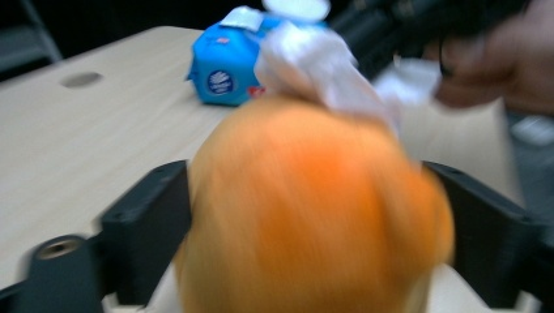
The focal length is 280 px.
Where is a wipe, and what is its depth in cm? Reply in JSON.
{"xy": [305, 68], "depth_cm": 9.8}
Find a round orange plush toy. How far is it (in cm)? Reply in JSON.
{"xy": [320, 236], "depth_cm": 7.3}
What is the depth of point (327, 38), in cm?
9.7
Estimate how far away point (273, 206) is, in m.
0.087
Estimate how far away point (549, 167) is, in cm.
112.4
